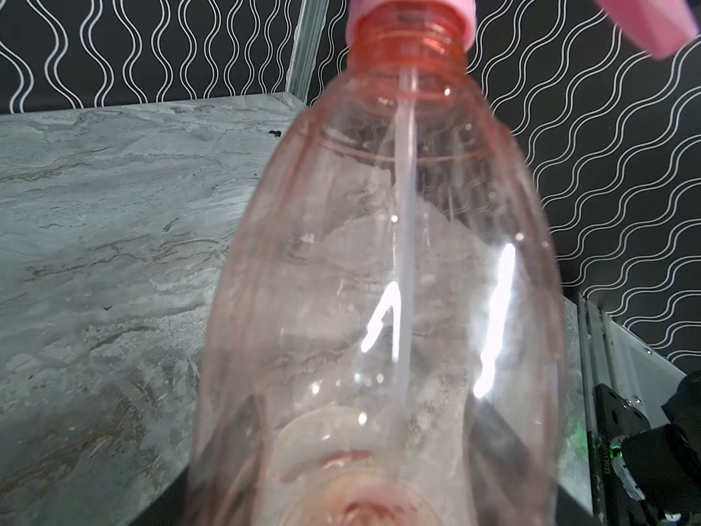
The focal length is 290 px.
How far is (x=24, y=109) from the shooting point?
13.39 inches

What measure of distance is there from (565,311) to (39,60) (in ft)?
2.545

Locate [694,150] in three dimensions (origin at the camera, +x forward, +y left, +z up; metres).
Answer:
(0.372, -0.477, 0.145)

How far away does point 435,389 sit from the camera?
18.3 cm

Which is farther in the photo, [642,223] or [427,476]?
[642,223]

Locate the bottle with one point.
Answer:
(386, 273)

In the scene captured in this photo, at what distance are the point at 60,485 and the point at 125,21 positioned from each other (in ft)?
1.438

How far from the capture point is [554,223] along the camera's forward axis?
506 mm

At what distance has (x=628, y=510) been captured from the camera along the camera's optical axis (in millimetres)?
282

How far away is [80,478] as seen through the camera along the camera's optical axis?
18.5 centimetres

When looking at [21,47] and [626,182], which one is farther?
[626,182]

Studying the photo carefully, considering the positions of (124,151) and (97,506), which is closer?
(97,506)

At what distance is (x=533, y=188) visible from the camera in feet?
1.607

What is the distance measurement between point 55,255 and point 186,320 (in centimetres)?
11.4

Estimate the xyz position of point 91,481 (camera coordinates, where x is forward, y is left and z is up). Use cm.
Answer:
(18.5, 14.9, -11.8)

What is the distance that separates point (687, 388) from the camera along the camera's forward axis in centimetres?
27.5

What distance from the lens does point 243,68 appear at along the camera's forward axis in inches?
20.28

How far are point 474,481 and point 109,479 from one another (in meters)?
0.223
